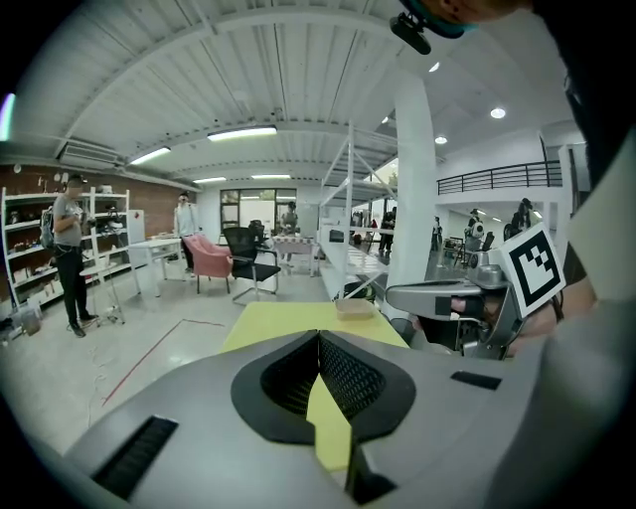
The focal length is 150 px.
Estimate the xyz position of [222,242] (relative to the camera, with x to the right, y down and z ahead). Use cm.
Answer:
(-341.5, -50.3, 497.6)

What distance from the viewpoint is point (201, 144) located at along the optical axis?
2.479 metres

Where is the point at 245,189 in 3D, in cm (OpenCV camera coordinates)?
(-248.7, -238.5, 484.7)

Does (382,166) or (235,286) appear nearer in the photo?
(382,166)

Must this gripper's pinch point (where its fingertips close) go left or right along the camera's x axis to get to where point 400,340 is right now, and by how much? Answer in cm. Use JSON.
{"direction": "right", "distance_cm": 30.3}

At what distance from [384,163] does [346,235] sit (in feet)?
3.994

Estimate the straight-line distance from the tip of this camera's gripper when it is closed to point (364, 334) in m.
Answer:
0.497

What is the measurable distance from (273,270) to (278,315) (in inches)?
53.09

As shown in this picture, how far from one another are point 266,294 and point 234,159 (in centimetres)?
402.2

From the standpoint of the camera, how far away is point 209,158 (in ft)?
10.694

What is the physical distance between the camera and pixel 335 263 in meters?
1.721

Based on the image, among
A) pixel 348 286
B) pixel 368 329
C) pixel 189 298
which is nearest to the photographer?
pixel 368 329

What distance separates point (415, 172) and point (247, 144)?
364.3 centimetres

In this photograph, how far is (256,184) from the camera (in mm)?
4844

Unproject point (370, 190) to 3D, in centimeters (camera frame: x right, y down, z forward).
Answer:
(58.8, -70.4, 148.5)

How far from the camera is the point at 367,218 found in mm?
6015

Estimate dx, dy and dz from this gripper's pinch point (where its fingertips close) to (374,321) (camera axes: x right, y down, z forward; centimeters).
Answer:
(24.1, 22.6, 47.3)

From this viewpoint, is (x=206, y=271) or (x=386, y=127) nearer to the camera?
(x=206, y=271)

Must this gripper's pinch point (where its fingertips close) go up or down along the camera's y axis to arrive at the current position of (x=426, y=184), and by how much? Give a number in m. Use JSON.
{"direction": "up", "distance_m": 0.624}

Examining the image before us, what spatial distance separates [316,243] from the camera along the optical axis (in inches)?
109.84

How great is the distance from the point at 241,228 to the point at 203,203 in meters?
4.552

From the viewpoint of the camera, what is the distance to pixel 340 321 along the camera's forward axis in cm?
58.8

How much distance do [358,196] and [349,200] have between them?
2.530 ft

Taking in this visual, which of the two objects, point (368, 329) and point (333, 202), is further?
point (333, 202)

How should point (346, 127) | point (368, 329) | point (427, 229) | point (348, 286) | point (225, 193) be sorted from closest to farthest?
point (368, 329) < point (427, 229) < point (348, 286) < point (346, 127) < point (225, 193)

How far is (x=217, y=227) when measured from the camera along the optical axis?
16.262ft

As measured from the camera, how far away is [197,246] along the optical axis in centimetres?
194.2
